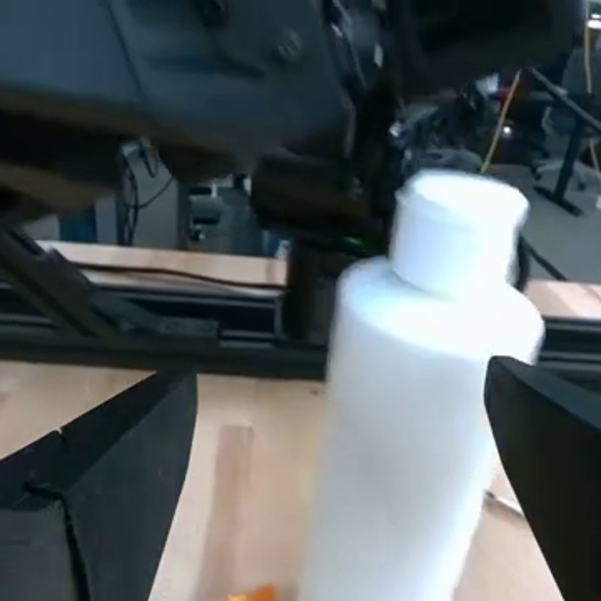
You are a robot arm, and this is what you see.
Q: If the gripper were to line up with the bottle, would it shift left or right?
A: Right
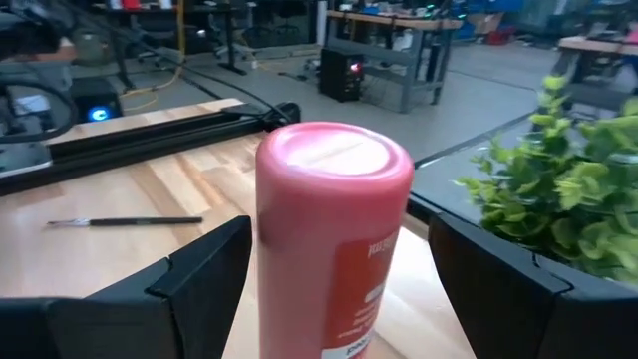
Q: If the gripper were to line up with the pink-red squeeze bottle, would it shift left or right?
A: Left
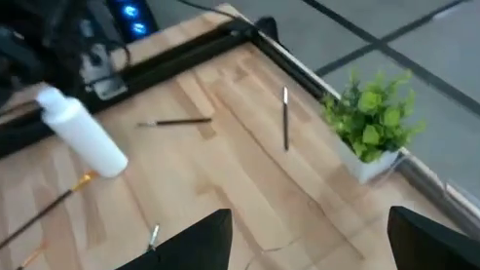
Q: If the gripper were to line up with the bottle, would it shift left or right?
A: Left
